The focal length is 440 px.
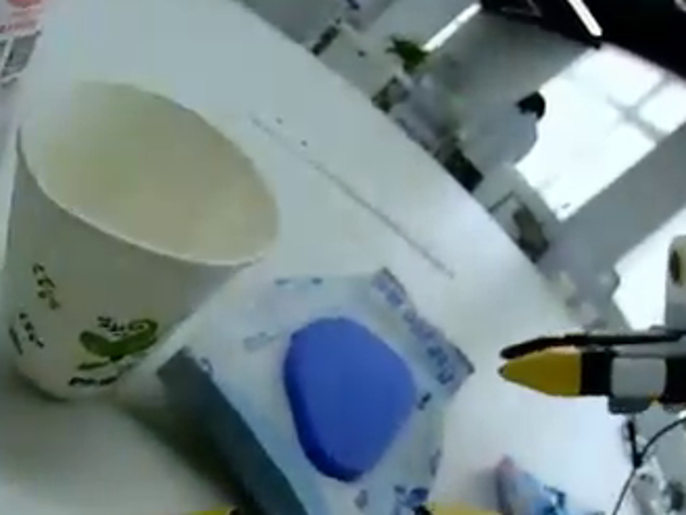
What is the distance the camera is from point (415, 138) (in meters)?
3.29

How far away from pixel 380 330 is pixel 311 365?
8.4cm

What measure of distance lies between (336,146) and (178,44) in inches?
8.59

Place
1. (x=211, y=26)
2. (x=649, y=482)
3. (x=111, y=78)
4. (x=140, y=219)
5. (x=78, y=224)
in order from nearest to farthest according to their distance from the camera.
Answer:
(x=78, y=224) → (x=140, y=219) → (x=111, y=78) → (x=211, y=26) → (x=649, y=482)

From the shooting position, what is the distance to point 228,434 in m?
0.13

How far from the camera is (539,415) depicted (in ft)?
1.45

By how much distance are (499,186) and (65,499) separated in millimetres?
3396

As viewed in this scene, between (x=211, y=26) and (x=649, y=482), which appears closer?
(x=211, y=26)

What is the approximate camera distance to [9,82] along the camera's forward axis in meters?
0.08

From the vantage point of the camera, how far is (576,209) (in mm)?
2926

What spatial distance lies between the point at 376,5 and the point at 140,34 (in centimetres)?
574.8

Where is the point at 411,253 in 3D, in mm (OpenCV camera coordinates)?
(71, -5, 456)

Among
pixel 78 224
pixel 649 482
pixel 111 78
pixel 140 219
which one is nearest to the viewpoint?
pixel 78 224

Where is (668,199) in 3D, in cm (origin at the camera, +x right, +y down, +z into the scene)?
(215.3, -47.7, 234.3)

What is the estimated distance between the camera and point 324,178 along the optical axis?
16.39 inches

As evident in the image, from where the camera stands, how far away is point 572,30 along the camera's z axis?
3937 mm

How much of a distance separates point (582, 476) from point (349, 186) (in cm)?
44.9

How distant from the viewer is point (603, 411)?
32.40 inches

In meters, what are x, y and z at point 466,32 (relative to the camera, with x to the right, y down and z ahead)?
(1.722, -3.186, 5.449)

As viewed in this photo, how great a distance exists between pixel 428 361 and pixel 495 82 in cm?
486.3

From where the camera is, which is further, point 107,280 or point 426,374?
point 426,374

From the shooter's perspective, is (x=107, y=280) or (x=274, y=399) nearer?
(x=107, y=280)

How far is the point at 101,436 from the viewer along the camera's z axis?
0.12 m
